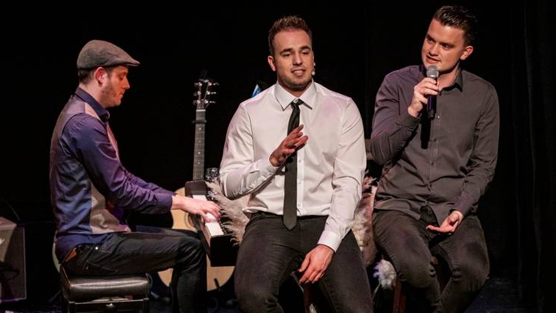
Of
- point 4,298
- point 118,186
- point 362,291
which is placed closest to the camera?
point 362,291

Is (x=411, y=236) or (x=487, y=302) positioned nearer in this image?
(x=411, y=236)

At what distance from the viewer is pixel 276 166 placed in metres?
6.89

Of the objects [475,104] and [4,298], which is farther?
[4,298]

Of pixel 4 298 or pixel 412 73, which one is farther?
pixel 4 298

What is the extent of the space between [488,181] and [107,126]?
2.17 m

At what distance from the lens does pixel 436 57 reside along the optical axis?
7.76 metres

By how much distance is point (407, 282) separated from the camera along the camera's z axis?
23.7 feet

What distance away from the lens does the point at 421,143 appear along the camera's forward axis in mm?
7851

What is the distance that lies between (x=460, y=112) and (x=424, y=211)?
1.80ft

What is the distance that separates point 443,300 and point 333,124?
1.00 metres

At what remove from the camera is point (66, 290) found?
7.72 meters

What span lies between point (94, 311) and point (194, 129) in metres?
4.18

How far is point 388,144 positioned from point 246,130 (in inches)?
27.4

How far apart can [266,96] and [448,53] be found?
955 millimetres

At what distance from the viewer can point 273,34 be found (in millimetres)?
7438

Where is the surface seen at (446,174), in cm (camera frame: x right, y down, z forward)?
(85, 9, 781)

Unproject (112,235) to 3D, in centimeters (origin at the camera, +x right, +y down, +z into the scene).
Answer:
(-86, 41, 801)

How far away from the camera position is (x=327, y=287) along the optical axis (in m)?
6.75

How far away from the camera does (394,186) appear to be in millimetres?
7874

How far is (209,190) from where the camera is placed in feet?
30.7

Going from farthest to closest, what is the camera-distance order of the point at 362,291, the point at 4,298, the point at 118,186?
the point at 4,298, the point at 118,186, the point at 362,291

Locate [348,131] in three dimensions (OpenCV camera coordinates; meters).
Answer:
(0.34, -0.12, 7.46)
